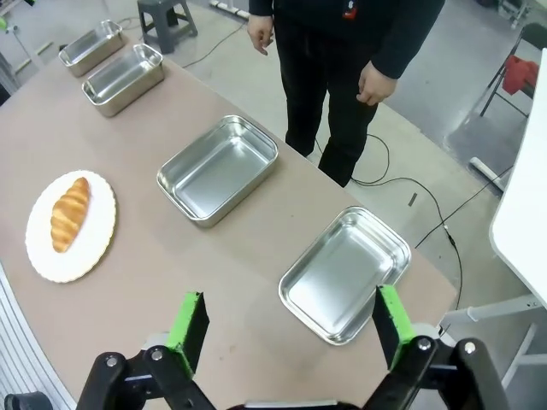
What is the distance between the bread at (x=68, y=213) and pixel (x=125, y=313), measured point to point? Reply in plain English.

approx 205 mm

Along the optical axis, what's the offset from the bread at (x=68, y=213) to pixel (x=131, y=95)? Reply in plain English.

123 mm more distance.

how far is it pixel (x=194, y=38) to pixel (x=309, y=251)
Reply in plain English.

Close to 2237 mm.

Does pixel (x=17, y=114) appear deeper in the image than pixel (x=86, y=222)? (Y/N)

Y

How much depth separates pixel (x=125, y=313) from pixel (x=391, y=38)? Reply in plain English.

Pixel (x=391, y=38) is 92 mm farther back.

